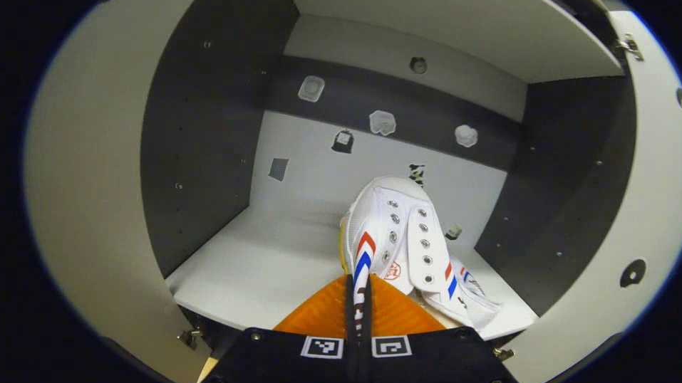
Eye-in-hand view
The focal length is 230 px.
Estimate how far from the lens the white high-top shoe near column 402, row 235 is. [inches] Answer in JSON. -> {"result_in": 6.9}
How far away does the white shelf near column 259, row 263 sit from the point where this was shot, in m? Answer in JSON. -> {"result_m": 0.278}
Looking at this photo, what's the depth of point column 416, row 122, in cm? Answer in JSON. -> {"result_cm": 35.1}
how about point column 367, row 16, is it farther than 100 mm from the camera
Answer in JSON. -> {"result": true}
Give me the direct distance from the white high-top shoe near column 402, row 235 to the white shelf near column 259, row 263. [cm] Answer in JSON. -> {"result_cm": 20.1}
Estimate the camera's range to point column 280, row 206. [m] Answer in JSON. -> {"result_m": 0.427}
